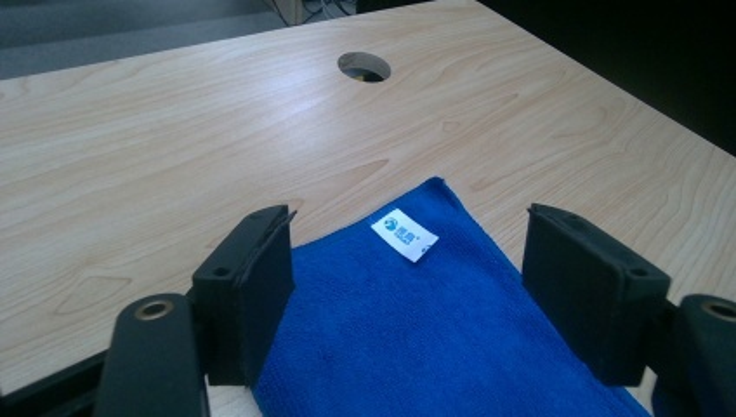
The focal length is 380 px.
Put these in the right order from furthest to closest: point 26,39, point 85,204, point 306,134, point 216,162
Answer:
point 26,39 > point 306,134 > point 216,162 > point 85,204

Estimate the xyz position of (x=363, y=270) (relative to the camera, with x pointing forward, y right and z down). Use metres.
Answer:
(0.204, -0.003, 0.033)

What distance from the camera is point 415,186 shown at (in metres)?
0.259

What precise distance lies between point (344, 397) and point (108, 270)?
0.130m

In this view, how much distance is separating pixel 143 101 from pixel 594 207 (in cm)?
33.5

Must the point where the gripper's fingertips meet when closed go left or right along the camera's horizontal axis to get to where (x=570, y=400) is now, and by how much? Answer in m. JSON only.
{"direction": "right", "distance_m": 0.089}

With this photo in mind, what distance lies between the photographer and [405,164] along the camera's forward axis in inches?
10.67

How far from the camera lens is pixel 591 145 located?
0.332 meters

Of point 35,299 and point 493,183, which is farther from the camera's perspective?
point 493,183

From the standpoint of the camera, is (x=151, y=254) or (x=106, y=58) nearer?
(x=151, y=254)

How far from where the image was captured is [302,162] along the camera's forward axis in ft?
0.831

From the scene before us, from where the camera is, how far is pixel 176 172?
0.229 m

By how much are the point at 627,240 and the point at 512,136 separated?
0.382 ft

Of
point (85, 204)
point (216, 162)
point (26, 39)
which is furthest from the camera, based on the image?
point (26, 39)

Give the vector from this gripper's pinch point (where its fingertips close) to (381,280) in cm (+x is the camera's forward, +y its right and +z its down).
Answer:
(8.9, -0.3, 3.1)

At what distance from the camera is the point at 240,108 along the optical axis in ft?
0.904

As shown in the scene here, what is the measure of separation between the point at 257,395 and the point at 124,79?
0.245 metres

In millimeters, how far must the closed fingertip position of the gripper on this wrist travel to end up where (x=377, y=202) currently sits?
131

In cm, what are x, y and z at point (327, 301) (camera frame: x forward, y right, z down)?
(19.1, -2.1, 4.7)

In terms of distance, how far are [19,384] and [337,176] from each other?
18.1cm

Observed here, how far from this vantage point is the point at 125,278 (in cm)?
18.3

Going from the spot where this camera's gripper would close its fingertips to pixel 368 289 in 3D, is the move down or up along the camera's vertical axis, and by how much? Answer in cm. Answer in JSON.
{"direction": "down", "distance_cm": 3.5}

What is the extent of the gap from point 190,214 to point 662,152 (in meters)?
0.402

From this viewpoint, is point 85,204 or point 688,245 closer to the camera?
point 85,204

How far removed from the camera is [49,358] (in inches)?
6.15

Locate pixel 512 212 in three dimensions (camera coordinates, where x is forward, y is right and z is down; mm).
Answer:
(260, 100, 3)

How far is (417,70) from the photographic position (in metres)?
0.355
